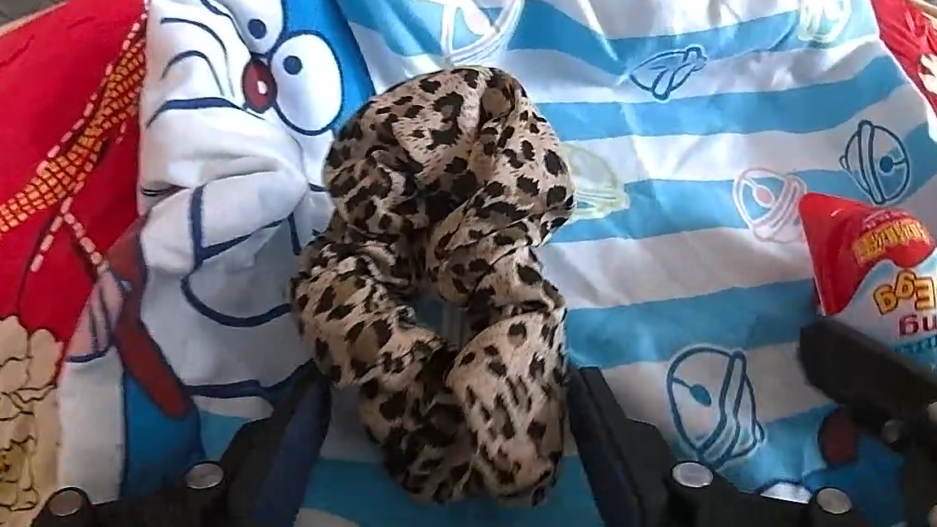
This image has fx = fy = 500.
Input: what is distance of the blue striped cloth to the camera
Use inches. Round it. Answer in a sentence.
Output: In camera coordinates, the blue striped cloth has a depth of 7 inches.
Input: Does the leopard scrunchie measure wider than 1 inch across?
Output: Yep
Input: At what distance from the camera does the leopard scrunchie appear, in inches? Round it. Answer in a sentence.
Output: The camera sees the leopard scrunchie at a depth of 5 inches.
